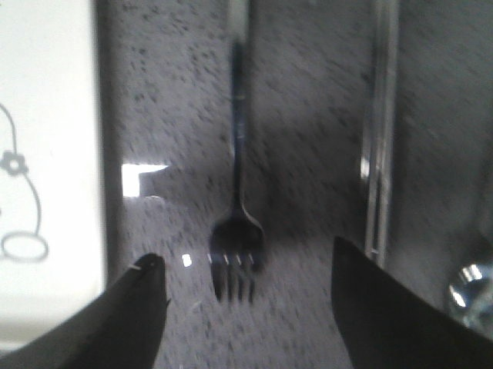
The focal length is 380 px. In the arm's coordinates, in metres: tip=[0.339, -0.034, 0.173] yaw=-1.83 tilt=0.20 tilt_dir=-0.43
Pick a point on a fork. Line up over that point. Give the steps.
Fork: pixel (236, 237)
Where the gripper would land: (247, 225)
Gap right in the picture: about -0.006 m
Gap up in the picture: about -0.006 m
Picture right, in the arm's axes = (cos(yaw), sin(yaw)) = (cos(-1.83), sin(-1.83)) = (-0.256, -0.967)
Picture up, in the arm's axes = (-sin(yaw), cos(yaw)) = (0.967, -0.256)
Move = gap right * picture right + gap up * picture up = -0.006 * (-0.256, -0.967) + (-0.006) * (0.967, -0.256) = (-0.004, 0.007) m
Target = tip + move = (0.339, -0.034) + (-0.004, 0.007) = (0.335, -0.027) m
Length of the move = sqrt((-0.004)^2 + 0.007^2) = 0.008 m
Lined up to begin with (within 0.02 m)? 0.008 < 0.02, so yes
